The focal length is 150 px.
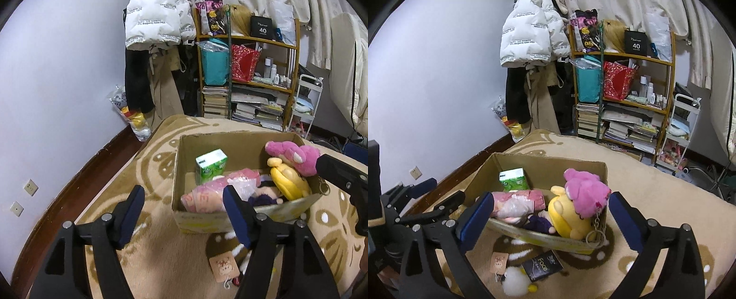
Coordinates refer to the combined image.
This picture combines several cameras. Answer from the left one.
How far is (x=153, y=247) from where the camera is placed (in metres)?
0.21

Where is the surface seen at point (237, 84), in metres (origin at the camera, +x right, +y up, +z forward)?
(0.383, 0.467, 0.929)

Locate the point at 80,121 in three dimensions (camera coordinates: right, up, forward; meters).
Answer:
(-0.707, 0.188, 0.801)

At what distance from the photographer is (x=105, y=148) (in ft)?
3.44

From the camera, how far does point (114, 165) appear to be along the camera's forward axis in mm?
1050

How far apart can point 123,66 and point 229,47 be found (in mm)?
807

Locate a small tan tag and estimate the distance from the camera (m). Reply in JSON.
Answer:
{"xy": [225, 267], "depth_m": 0.171}

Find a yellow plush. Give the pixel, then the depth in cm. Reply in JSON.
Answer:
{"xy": [288, 181], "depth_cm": 17.8}

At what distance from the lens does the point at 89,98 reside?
2.646 feet

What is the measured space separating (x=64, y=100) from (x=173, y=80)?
2.491 feet

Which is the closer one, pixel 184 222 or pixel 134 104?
pixel 184 222

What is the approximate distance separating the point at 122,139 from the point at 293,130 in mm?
1459

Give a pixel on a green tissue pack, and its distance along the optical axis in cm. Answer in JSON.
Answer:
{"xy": [210, 166], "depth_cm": 24.2}

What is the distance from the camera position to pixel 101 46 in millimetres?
728

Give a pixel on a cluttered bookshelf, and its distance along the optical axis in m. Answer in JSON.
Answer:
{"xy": [247, 85], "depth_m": 0.903}

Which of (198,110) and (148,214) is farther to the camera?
(198,110)

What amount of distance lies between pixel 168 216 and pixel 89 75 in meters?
1.01

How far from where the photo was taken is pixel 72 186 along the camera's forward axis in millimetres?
800

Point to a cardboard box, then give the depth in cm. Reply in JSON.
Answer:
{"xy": [236, 143], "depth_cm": 26.2}

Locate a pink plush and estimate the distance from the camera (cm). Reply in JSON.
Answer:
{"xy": [297, 156], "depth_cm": 17.2}

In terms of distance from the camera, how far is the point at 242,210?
0.08 m

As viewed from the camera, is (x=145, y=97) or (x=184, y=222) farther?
(x=145, y=97)

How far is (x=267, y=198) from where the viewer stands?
203mm
